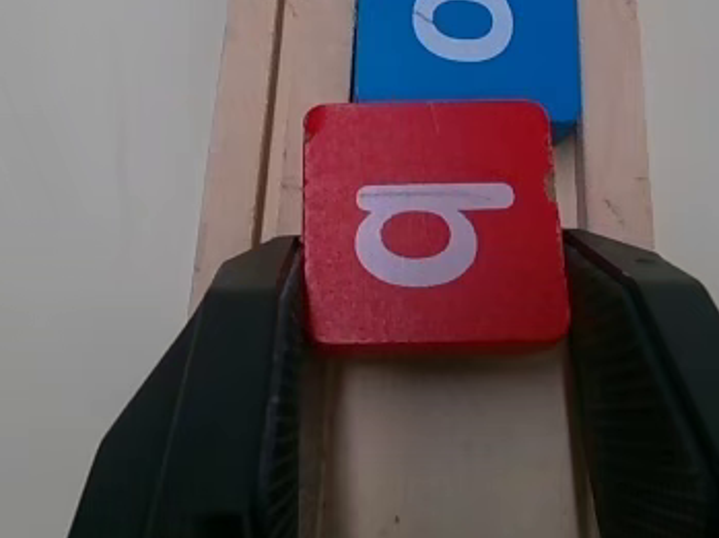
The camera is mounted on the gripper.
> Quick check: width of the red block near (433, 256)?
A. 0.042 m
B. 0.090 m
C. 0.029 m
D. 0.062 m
C. 0.029 m
